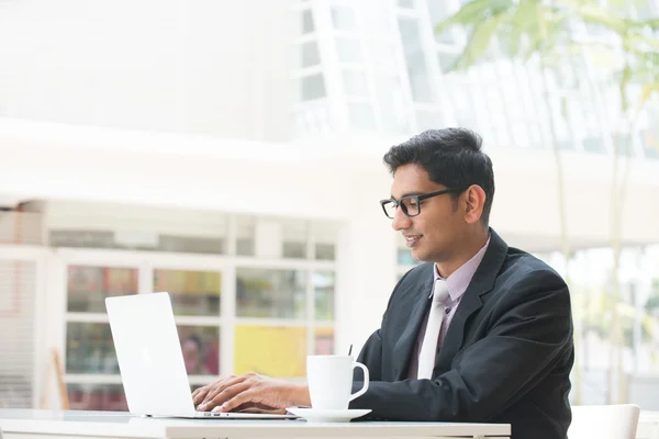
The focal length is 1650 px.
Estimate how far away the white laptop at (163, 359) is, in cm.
341.3
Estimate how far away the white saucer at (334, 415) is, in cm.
320.3
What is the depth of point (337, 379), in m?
3.247
